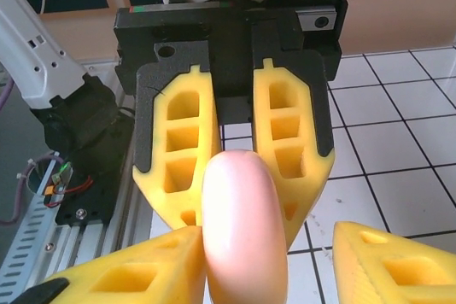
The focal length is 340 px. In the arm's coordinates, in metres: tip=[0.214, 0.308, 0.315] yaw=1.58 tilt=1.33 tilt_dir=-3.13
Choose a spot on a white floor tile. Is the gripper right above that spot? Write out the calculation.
White floor tile: pixel (414, 202)
Going straight down, the gripper lands at: (269, 241)
Gap right in the picture ≈ 0.199 m
Gap up in the picture ≈ 0.218 m
Picture right, in the arm's axes = (cos(yaw), sin(yaw)) = (cos(1.58), sin(1.58)) = (-0.009, 1.000)
Picture up, in the arm's axes = (-sin(yaw), cos(yaw)) = (-1.000, -0.009)
Move = gap right * picture right + gap up * picture up = 0.199 * (-0.009, 1.000) + 0.218 * (-1.000, -0.009) = (-0.220, 0.197) m
Target = tip + move = (0.214, 0.308) + (-0.220, 0.197) = (-0.006, 0.505) m
Length of the move = sqrt((-0.220)^2 + 0.197^2) = 0.295 m
Lined up (within 0.02 m)? 0.295 >= 0.02, so no
